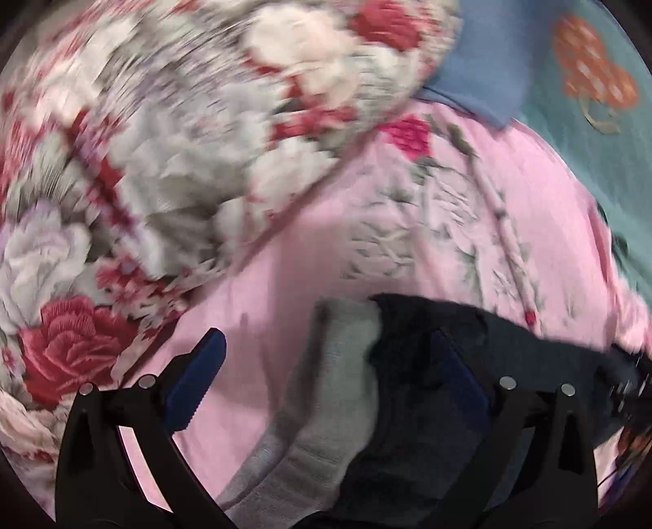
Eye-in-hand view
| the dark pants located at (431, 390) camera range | 11 cm |
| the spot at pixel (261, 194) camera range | 12 cm |
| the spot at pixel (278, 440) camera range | 11 cm |
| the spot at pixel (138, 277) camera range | 8 cm |
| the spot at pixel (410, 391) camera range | 11 cm |
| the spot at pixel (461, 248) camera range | 18 cm |
